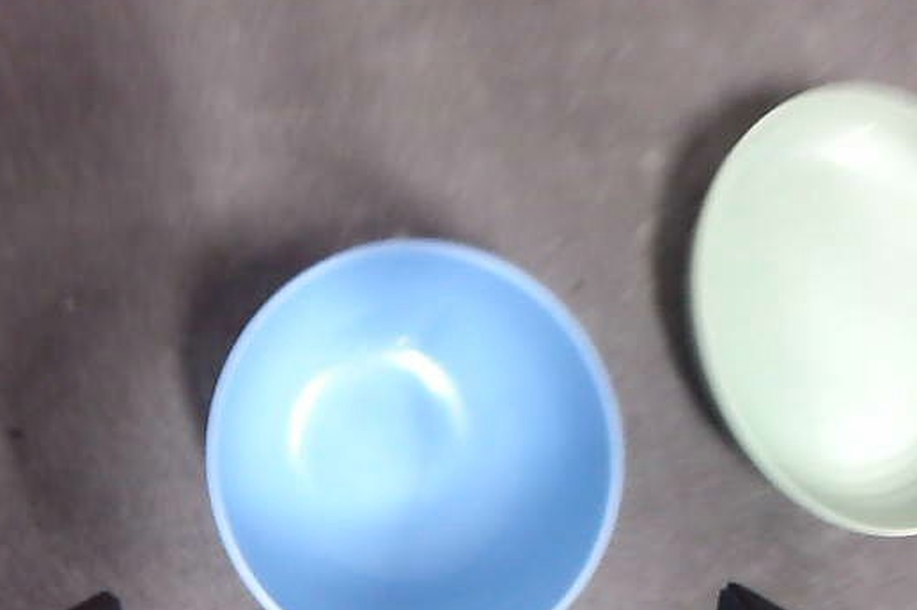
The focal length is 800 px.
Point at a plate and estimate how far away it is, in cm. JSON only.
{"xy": [845, 302], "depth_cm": 37.5}
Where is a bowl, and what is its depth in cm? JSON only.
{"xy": [414, 453], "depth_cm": 30.6}
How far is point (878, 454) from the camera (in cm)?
37.4
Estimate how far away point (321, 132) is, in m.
0.309
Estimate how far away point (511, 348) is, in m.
0.292
